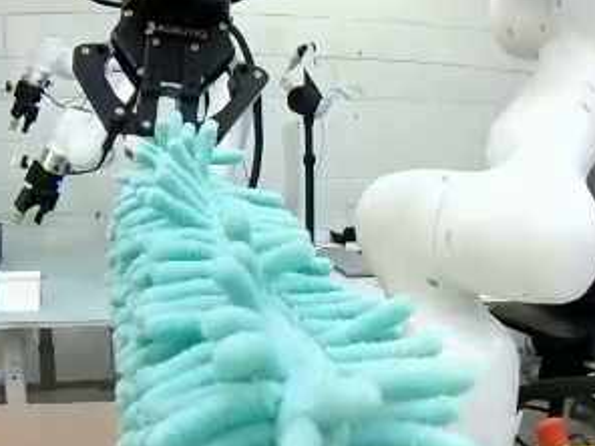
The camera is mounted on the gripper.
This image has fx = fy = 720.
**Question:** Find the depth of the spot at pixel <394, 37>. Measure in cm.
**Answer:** Somewhere near 355.8 cm.

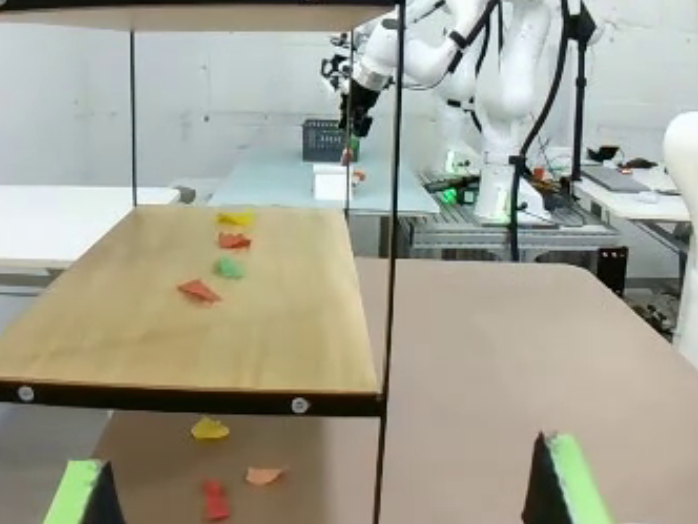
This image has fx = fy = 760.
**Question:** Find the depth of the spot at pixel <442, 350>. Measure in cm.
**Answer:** Somewhere near 80.5 cm.

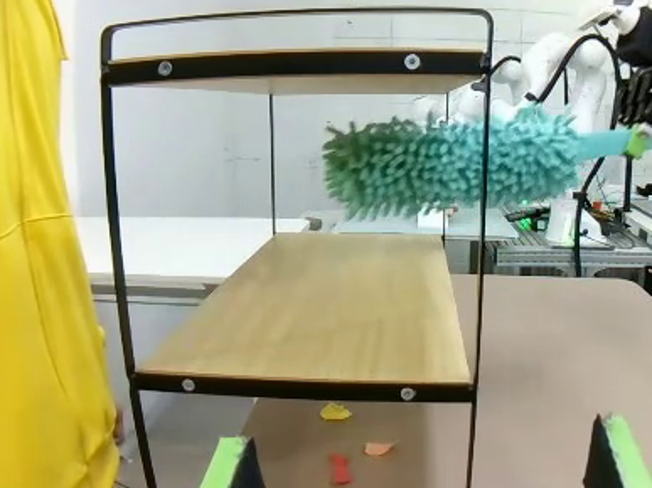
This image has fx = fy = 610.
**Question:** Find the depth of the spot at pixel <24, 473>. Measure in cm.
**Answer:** Somewhere near 47.9 cm.

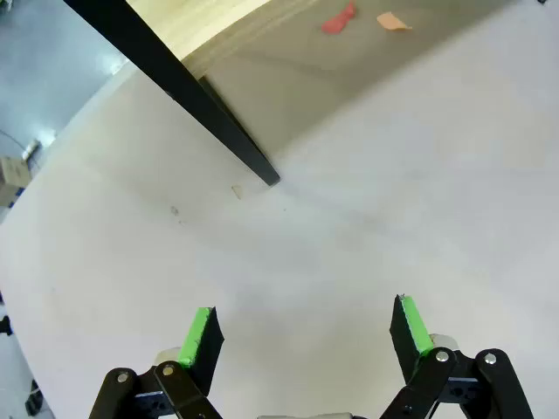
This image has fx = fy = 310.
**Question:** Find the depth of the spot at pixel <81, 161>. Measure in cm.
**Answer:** Somewhere near 29.8 cm.

